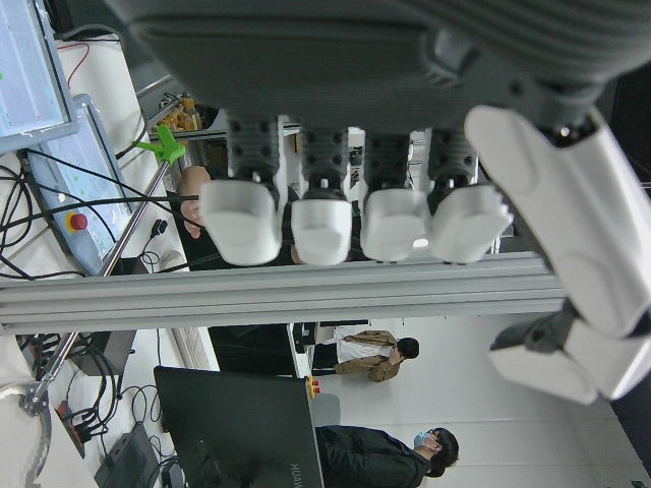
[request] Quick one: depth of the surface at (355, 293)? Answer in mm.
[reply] 518 millimetres
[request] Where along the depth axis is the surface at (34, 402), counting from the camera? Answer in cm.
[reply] 64.3 centimetres
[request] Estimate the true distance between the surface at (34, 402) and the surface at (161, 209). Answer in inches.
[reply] 26.7 inches
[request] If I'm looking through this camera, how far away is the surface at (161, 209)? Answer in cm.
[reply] 124.8 centimetres
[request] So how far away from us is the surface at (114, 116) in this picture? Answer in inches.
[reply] 41.5 inches
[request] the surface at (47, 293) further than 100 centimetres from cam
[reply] No
